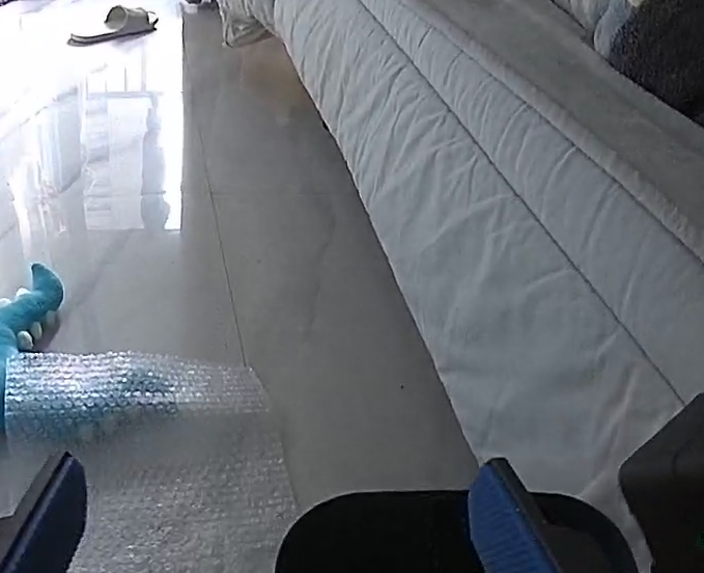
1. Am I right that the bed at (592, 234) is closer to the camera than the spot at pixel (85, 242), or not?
yep
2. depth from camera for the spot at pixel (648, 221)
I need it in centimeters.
approximately 37.2 cm
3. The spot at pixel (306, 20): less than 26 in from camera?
nope
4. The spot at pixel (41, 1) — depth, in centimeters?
approximately 166.2 cm
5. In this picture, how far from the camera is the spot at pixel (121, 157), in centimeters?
approximately 106.7 cm
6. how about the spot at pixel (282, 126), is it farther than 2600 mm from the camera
nope
